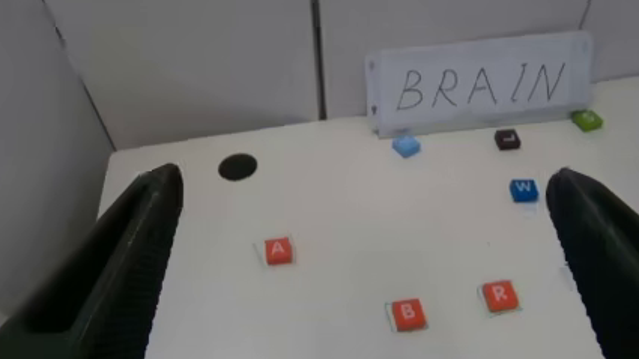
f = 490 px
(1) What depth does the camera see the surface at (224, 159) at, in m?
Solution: 0.742 m.
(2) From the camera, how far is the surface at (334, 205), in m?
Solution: I'd say 0.663 m.
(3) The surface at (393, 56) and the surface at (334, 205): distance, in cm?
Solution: Looks like 24.1 cm.
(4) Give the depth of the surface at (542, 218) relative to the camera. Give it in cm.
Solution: 62.7 cm from the camera.
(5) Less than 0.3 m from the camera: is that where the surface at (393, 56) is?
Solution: No.
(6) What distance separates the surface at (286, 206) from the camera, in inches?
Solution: About 26.3 in from the camera.
